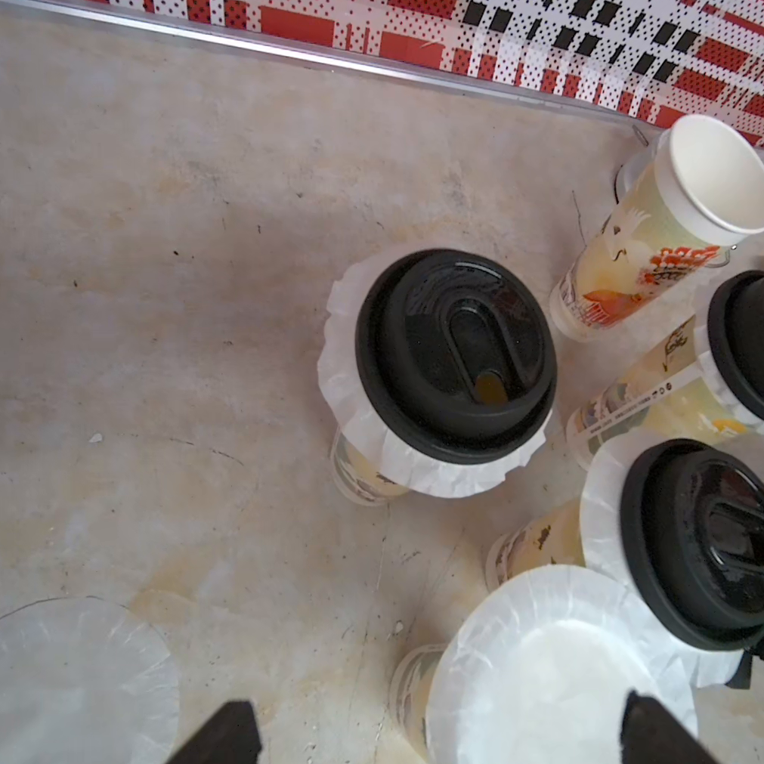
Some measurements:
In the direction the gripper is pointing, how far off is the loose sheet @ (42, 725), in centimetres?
11.2 cm
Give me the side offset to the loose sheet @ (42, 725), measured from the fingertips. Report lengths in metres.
left by 0.207 m
